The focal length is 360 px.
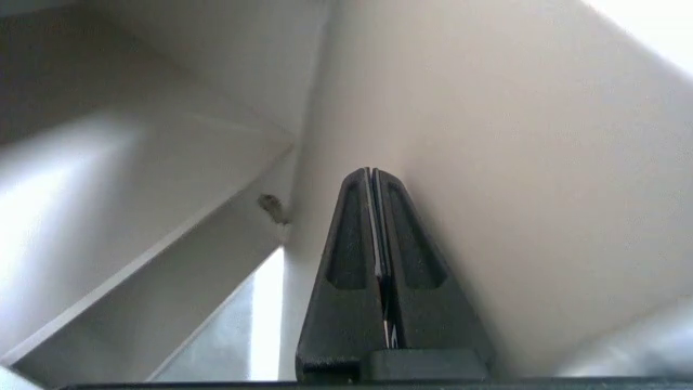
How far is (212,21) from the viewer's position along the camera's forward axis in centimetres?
38.1

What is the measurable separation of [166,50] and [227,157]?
0.176m

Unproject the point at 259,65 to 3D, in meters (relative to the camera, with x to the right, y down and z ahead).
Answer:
(-0.096, -0.153, 0.399)

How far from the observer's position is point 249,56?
0.396m

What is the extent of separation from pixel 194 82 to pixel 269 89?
111 millimetres

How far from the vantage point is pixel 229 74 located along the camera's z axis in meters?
0.429

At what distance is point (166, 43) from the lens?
445 millimetres

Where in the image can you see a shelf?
(142, 217)

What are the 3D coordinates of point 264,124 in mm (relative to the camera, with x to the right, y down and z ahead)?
(-101, -97, 448)

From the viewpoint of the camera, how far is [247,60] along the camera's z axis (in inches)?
15.78

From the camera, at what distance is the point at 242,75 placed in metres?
0.421

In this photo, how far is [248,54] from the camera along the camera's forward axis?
1.298 feet

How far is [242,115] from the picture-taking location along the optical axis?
0.448m
